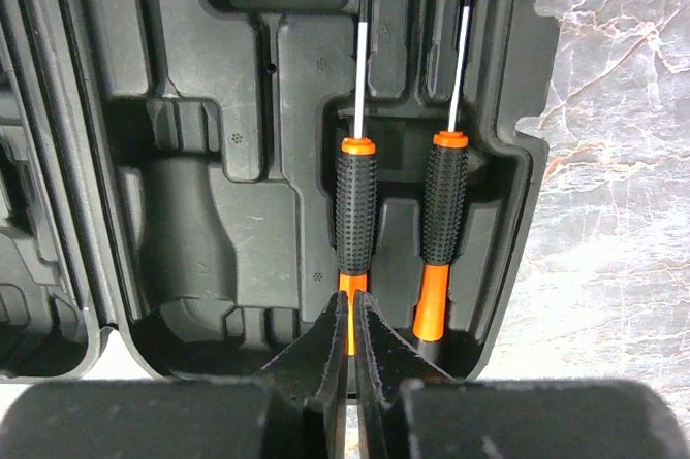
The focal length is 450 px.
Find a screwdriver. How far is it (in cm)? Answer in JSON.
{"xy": [446, 165], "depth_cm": 14.4}
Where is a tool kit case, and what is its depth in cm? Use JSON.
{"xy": [136, 121], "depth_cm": 15.5}
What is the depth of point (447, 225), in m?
0.152
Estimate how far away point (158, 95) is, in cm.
14.5
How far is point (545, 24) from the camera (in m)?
0.120
